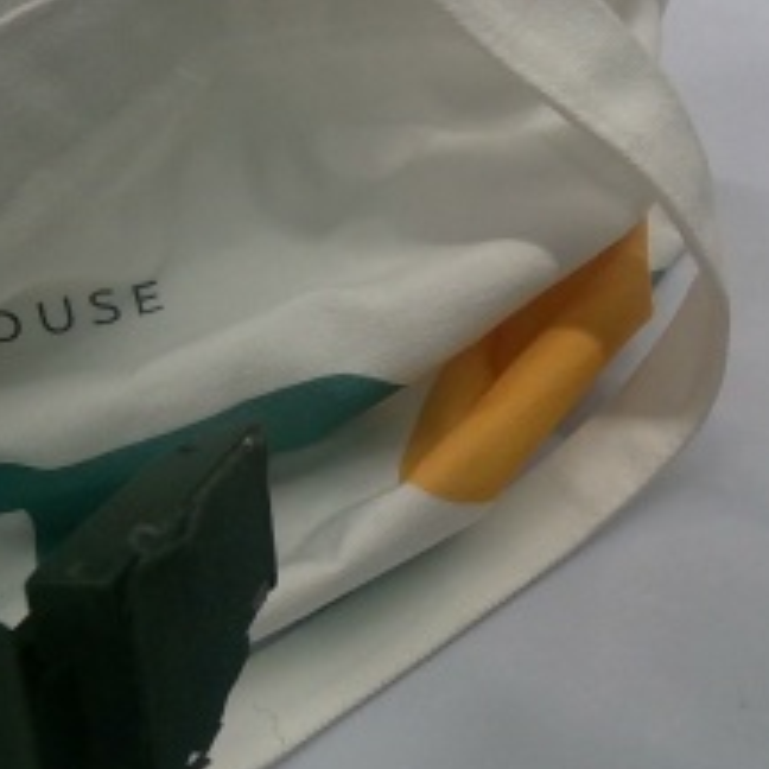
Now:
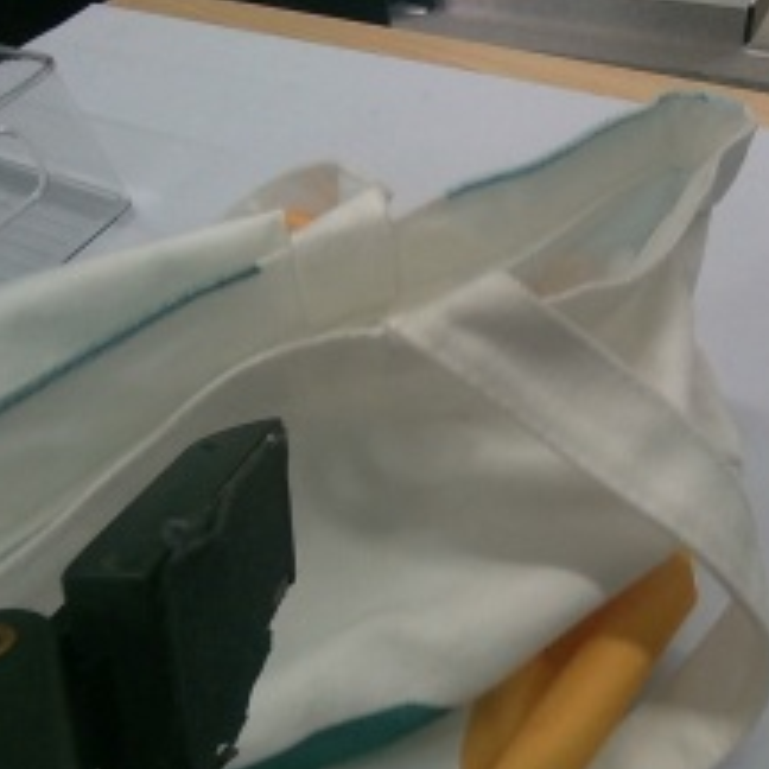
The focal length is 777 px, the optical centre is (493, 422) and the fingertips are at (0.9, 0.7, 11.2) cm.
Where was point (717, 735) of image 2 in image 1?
[666, 435]
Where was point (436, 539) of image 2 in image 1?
[379, 222]
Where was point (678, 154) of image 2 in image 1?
out of view
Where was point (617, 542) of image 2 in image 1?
[576, 214]
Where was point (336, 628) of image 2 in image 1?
[270, 301]
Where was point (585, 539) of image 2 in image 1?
[541, 210]
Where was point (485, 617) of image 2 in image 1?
[430, 285]
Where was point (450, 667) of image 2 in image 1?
[391, 336]
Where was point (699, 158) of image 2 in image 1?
out of view
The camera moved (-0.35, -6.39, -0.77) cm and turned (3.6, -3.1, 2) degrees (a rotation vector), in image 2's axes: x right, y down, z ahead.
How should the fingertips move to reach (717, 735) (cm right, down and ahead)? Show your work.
In image 1: (666, 435)
Lens distortion: small
With the camera's turn undone = (666, 435) rotated by (-3.6, 3.1, -2) degrees = (712, 478)
Parallax in y = 478 − 735 = -257 px
Pixels from centre = 478 − 422 = 56 px
Depth = (focal length × move down − pixels from centre × move ahead) / parallax = (777 × (-6.39) − 56 × (-0.77)) / (-257) = (-4965.03 − (-43.12)) / (-257) = -4921.91 / (-257) = 19.2 cm
Right of the camera = (x − centre x) × depth / focal length = (717 − 493) × 19.2 / 777 = 5.5 cm
Down from the camera = (y − centre y) × depth / focal length = (735 − 422) × 19.2 / 777 = 7.7 cm
Offset = (right, down, depth) − fingertips = (5.5, 7.7, 19.2) − (0.9, 0.7, 11.2) = (4.6, 7.0, 8.0) cm
Between the fingers? no
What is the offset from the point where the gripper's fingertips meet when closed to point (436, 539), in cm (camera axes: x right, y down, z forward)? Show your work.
In image 1: (379, 222)
Lens distortion: small
With the camera's turn undone = (379, 222) rotated by (-3.6, 3.1, -2) degrees = (417, 278)
Parallax in y = 278 − 539 = -261 px
Pixels from centre = 278 − 422 = -144 px
Depth = (focal length × move down − pixels from centre × move ahead) / parallax = (777 × (-6.39) − (-144) × (-0.77)) / (-261) = (-4965.03 − 110.88) / (-261) = -5075.91 / (-261) = 19.4 cm
Right of the camera = (x − centre x) × depth / focal length = (436 − 493) × 19.4 / 777 = -1.4 cm
Down from the camera = (y − centre y) × depth / focal length = (539 − 422) × 19.4 / 777 = 2.9 cm
Offset = (right, down, depth) − fingertips = (-1.4, 2.9, 19.4) − (0.9, 0.7, 11.2) = (-2.3, 2.2, 8.2) cm
Between the fingers? no
